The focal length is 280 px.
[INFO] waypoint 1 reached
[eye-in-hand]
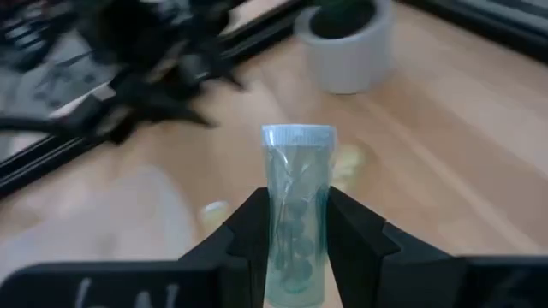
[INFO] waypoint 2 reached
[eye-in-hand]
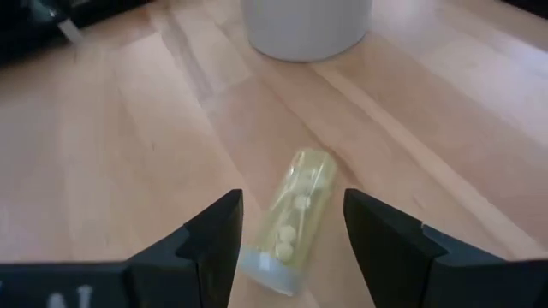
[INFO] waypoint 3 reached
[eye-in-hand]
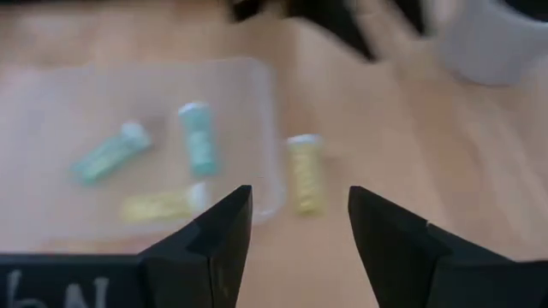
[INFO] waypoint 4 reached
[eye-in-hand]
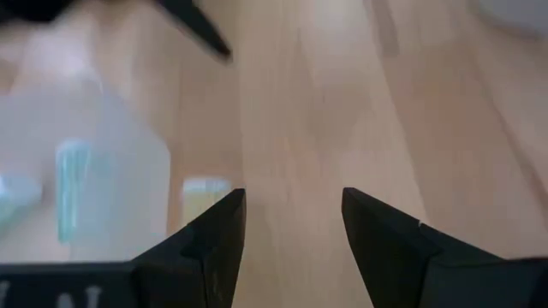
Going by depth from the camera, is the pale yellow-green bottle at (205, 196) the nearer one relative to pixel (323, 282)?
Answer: no
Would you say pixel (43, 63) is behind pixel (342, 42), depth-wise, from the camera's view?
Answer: yes
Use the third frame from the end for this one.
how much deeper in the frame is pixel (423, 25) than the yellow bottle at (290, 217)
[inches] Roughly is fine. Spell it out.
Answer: three inches
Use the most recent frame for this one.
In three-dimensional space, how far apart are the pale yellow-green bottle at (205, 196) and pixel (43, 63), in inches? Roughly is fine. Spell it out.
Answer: ten inches
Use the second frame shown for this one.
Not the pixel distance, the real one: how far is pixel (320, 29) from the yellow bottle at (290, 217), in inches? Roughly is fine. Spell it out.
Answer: five inches
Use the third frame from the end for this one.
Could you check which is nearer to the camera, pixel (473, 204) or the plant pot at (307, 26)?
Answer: pixel (473, 204)
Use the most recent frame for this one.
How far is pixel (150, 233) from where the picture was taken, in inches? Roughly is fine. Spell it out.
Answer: seven inches
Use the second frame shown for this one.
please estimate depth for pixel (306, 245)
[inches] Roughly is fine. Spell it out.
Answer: five inches
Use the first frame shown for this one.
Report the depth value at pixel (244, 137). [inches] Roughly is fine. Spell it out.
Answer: thirteen inches
